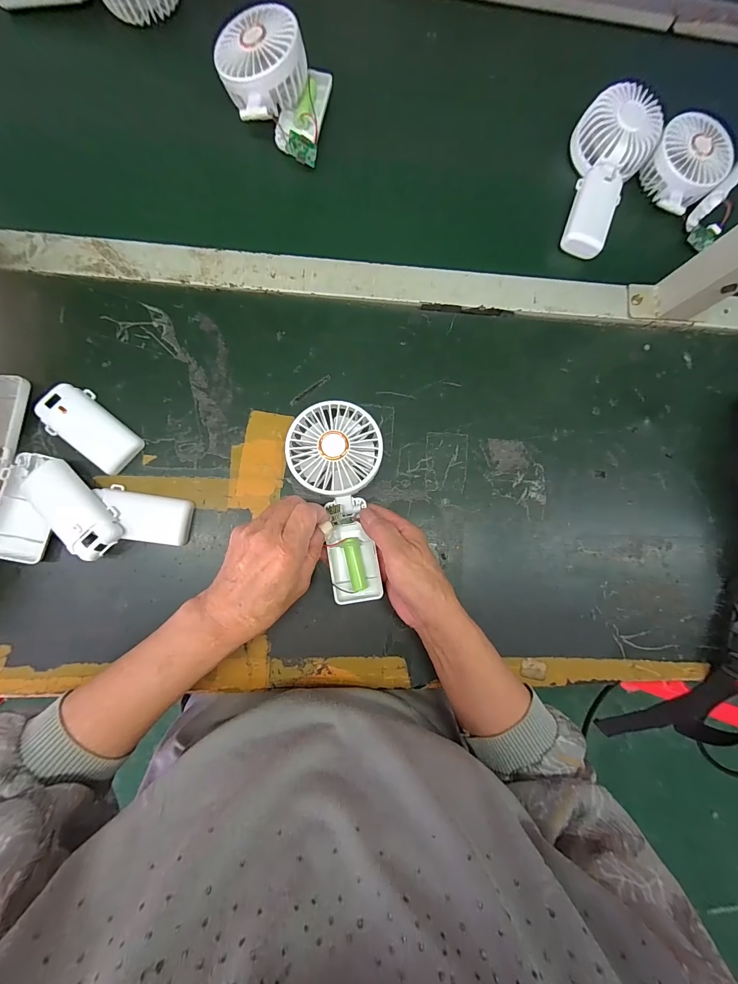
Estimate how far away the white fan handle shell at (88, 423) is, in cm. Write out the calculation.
Edges: (47, 391), (127, 466)
Physical span ≈ 10.4 cm
Span in the image = √((127 − 47)² + (466 − 391)²) = 110 px
Focal length ≈ 360 px
Depth = focal length × physical span ÷ span in the image = 360 × 10.4 ÷ 110 = 34.0 cm
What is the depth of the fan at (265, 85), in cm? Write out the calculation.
Edges: (228, 21), (314, 167)
Physical span ≈ 17.2 cm
Span in the image = √((314 − 228)² + (167 − 21)²) = 169 px
Depth = focal length × physical span ÷ span in the image = 360 × 17.2 ÷ 169 = 36.6 cm
